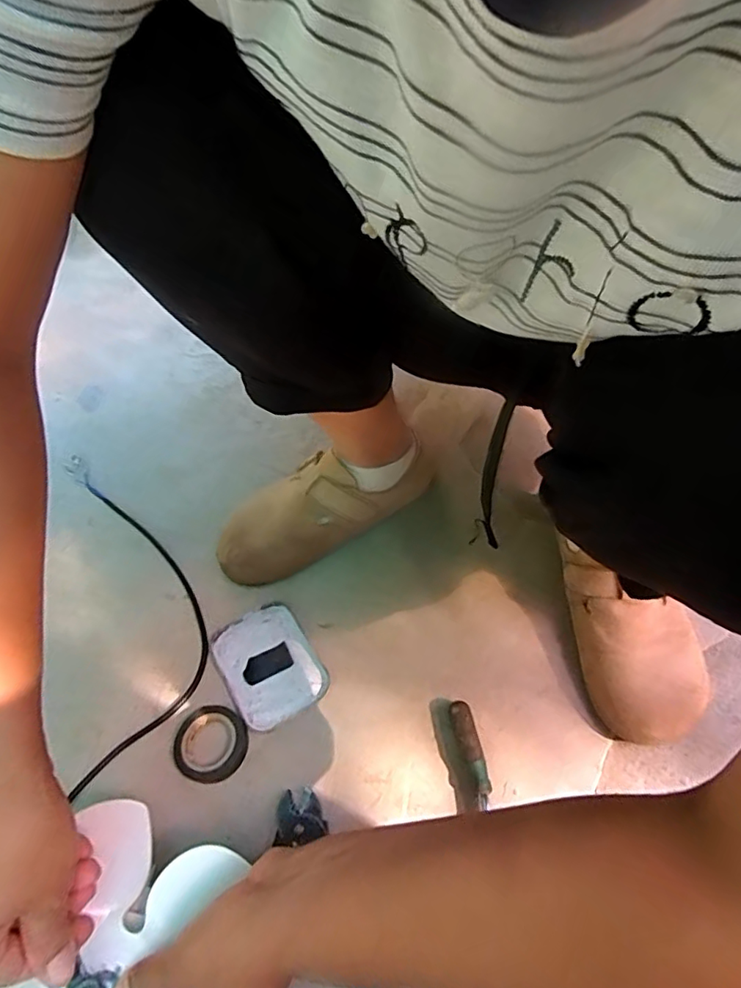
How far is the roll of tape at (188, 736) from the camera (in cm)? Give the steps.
Endpoints: (212, 704), (212, 785)
True size ≈ 6.5 cm
Apparent size = 785 − 704 = 81 px
Focal length ≈ 550 px
Distance from the camera = focal length × true size / apparent size = 550 × 6.5 / 81 = 44.1 cm
